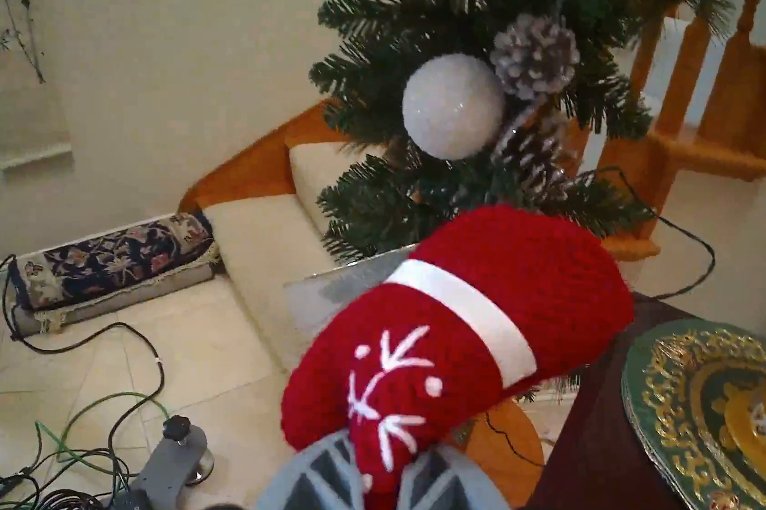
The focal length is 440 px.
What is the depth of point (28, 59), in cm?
109.2
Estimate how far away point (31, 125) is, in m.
1.196
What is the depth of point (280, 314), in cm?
125.3
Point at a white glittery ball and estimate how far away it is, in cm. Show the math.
Pixel: (453, 105)
Opposite edges: (419, 67), (486, 145)
Apparent size = √((486 - 419)² + (145 - 67)²) = 103 px
Actual size ≈ 6.6 cm
Depth = focal length × actual size / apparent size = 440 × 6.6 / 103 = 28.2 cm
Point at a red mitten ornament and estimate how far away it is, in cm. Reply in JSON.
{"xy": [441, 333], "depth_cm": 9.5}
